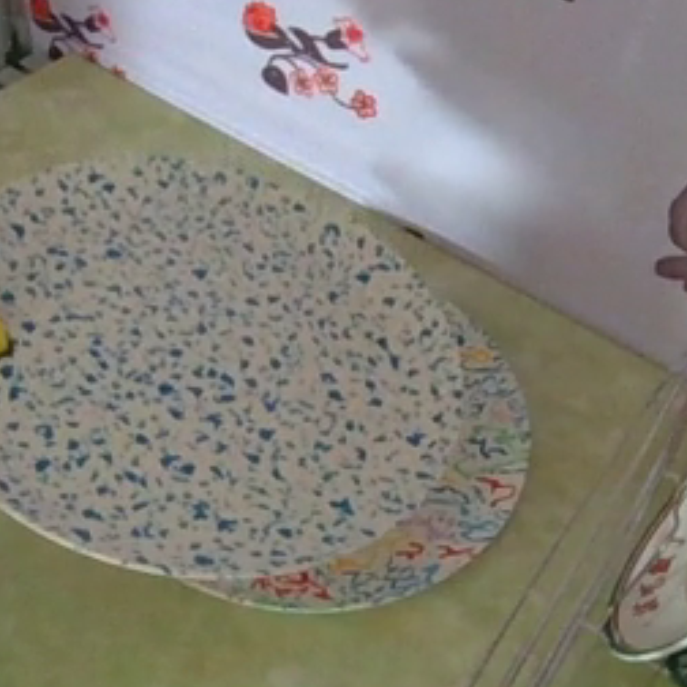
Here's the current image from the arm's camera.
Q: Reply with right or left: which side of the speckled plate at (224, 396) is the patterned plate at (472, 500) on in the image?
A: right
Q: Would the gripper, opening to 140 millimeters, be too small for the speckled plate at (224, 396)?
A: yes
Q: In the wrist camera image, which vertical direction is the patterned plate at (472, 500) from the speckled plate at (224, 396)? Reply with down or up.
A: down
